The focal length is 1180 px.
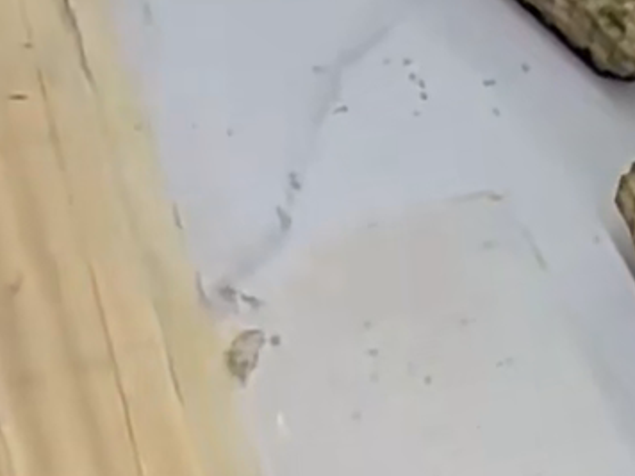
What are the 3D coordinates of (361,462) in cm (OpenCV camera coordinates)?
(1.0, 5.2, 27.5)

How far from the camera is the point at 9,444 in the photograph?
27.3 cm

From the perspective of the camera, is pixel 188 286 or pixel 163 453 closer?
pixel 163 453

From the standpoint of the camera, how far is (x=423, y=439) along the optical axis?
10.92 inches

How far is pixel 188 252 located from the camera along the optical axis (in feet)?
1.013

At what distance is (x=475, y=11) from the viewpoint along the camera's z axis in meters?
0.363

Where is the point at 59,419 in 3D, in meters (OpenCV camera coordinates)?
(-0.057, 0.041, 0.276)

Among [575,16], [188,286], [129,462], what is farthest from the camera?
[575,16]

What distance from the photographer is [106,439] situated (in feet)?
0.894

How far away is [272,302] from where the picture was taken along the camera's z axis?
0.986 ft

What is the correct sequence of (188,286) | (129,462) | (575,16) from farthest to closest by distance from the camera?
(575,16) → (188,286) → (129,462)

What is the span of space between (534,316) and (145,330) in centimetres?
9.5

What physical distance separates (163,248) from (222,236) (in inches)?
0.65

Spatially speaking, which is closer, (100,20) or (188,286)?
(188,286)

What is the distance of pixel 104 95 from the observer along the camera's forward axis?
341 mm

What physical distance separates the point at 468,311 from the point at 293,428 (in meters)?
0.053

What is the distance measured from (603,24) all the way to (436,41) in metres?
0.052

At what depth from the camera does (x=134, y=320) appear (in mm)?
292

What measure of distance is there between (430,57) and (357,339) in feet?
0.332

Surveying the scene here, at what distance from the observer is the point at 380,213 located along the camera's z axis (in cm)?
31.9

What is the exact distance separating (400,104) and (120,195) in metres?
0.084

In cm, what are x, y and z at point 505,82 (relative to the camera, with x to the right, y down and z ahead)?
(5.6, -4.7, 34.9)

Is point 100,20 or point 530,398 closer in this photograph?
point 530,398
